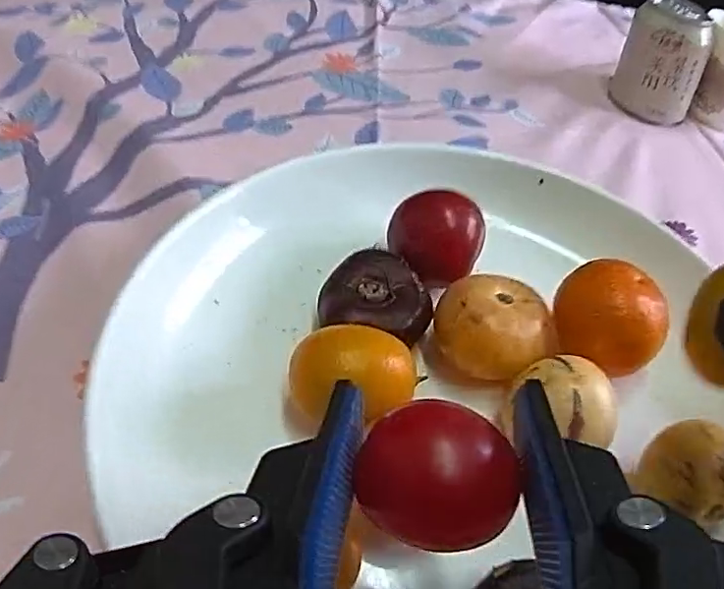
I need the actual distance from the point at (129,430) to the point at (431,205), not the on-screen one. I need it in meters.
0.140

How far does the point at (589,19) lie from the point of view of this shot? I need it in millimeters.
534

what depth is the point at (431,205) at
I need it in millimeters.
235

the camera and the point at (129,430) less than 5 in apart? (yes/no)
no

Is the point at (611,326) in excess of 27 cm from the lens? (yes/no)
no

